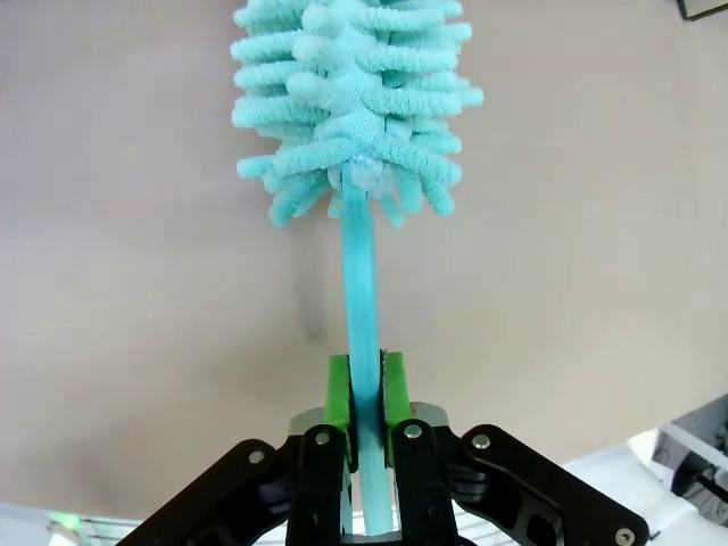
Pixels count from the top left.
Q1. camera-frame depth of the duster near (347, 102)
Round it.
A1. 4 inches

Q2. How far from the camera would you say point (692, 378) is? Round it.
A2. 12 inches

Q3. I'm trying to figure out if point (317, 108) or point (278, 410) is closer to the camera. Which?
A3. Point (317, 108)

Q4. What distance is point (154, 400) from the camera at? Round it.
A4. 9 inches

